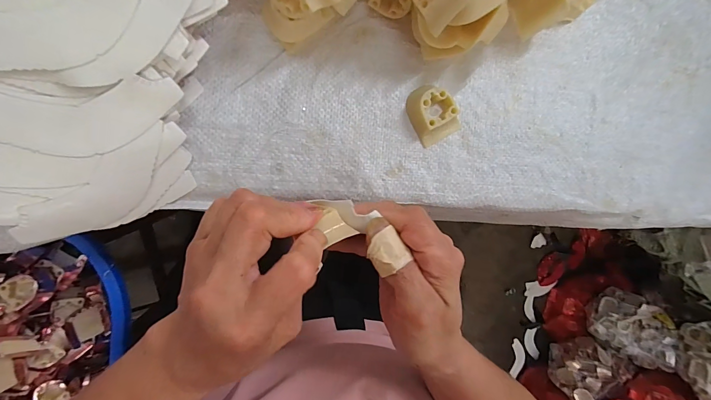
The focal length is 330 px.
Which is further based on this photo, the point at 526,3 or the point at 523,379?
the point at 523,379

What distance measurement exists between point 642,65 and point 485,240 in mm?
845

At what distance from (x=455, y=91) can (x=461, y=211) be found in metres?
0.12

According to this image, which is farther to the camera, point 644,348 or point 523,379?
point 523,379

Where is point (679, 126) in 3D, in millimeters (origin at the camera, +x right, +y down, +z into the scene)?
(320, -73, 323)

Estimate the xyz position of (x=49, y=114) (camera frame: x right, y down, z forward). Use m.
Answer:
(-0.185, -0.052, 0.197)

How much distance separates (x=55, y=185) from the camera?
20.8cm

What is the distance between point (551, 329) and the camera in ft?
3.63

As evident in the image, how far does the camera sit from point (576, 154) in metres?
0.30

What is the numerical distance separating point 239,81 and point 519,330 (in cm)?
120.8

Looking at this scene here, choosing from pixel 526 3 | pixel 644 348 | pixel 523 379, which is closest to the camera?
pixel 526 3

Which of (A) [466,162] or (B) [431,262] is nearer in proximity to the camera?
(B) [431,262]

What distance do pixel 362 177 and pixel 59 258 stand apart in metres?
0.37

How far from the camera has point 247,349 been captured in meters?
0.15

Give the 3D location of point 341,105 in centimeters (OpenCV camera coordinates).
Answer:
(-1.2, -7.7, 26.5)

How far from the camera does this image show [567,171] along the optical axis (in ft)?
1.00

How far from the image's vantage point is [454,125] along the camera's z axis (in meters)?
0.28

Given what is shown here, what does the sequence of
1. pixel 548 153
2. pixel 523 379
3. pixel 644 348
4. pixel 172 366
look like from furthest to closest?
pixel 523 379, pixel 644 348, pixel 548 153, pixel 172 366

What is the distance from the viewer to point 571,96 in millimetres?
304

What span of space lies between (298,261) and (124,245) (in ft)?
0.90

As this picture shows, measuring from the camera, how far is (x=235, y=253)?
0.492 feet

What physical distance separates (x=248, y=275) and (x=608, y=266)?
1.31 meters

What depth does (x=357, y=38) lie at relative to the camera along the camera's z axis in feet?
0.88
